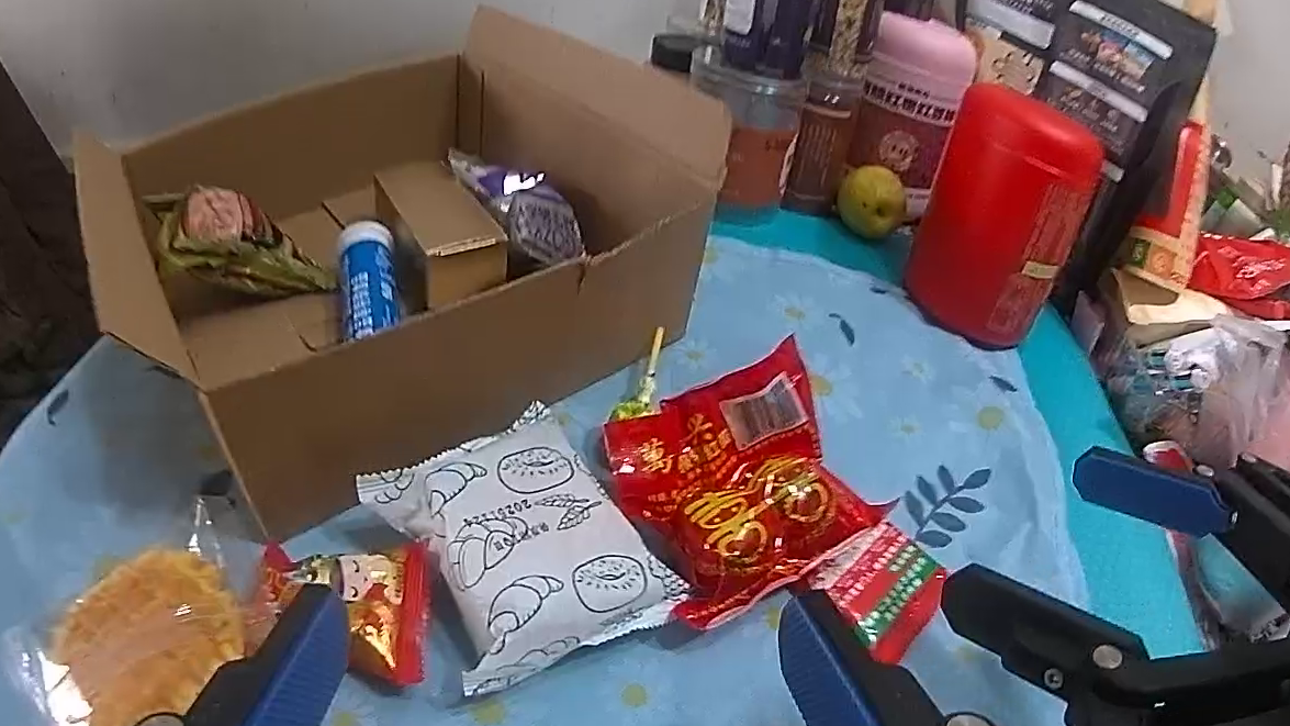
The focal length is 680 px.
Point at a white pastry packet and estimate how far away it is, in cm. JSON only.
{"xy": [539, 548], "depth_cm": 21.5}
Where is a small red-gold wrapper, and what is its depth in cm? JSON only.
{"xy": [385, 614], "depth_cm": 20.9}
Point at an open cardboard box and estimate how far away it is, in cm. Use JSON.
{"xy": [451, 372], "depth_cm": 24.6}
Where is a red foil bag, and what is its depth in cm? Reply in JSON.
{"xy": [726, 493], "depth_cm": 24.1}
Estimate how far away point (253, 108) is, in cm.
34.4
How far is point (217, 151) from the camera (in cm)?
34.6
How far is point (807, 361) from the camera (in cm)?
34.1
